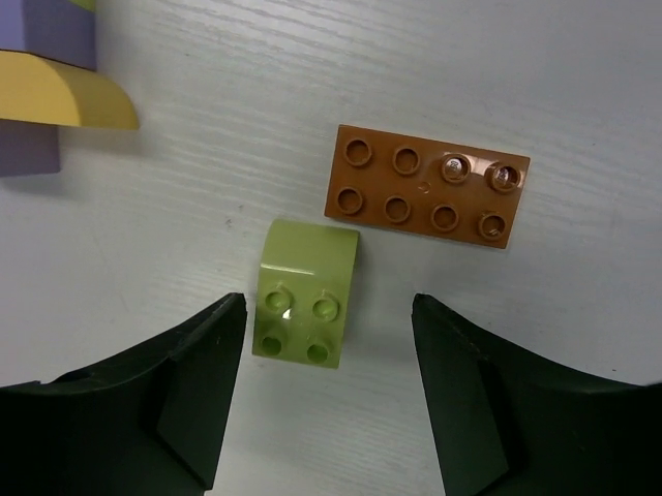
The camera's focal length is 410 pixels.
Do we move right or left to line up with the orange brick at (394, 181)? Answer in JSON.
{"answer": "right"}
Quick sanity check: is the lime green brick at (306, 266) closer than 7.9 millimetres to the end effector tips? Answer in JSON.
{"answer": false}
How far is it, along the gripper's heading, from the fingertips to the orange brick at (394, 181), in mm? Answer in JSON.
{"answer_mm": 24}
